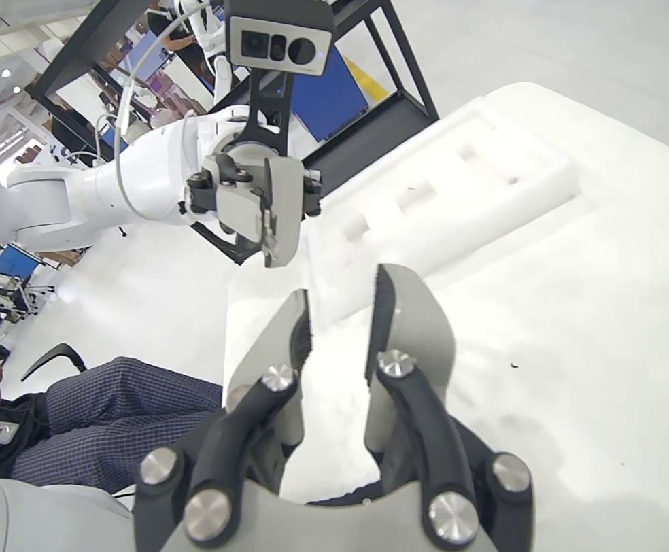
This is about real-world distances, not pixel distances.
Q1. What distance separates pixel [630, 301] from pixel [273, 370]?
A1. roughly 30.5 centimetres

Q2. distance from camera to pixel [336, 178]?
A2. roughly 108.6 centimetres

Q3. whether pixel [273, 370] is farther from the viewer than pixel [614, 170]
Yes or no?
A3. no

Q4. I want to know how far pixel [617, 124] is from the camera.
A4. roughly 34.5 centimetres

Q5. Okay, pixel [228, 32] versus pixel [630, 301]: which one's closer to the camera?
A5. pixel [228, 32]

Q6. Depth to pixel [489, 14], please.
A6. roughly 200.8 centimetres

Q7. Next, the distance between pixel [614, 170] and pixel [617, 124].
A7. roughly 7.1 centimetres

